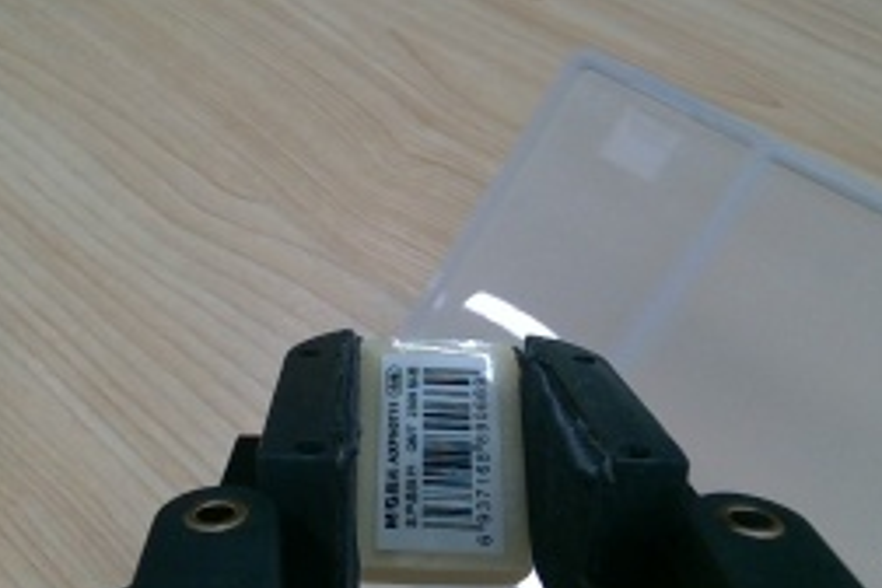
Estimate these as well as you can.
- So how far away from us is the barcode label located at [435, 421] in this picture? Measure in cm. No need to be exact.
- Around 9 cm.
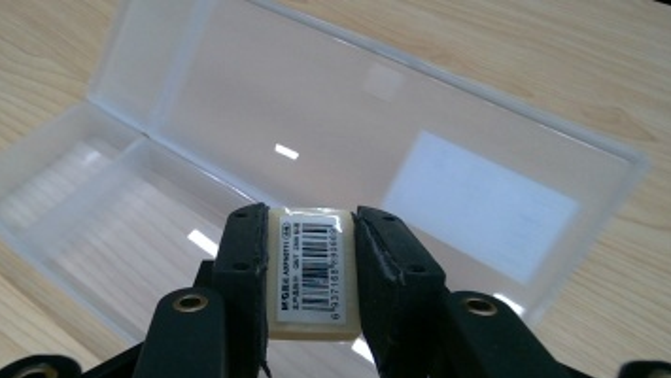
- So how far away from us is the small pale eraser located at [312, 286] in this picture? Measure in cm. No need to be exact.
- Around 9 cm.
